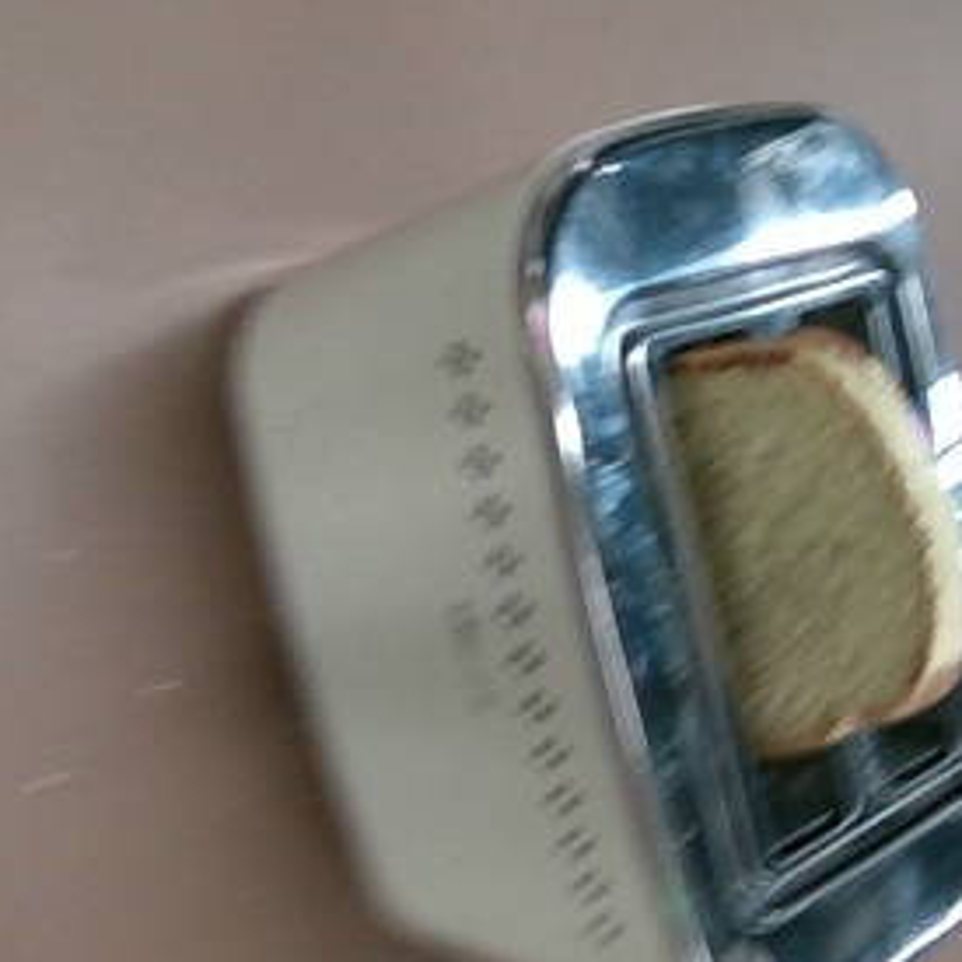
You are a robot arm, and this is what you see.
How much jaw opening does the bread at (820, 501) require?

The width across the bread at (820, 501) works out to 6.2 cm.

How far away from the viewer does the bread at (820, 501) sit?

The bread at (820, 501) sits 32.9 cm from the camera.

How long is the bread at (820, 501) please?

Judging from the image, the bread at (820, 501) is about 9.8 cm long.

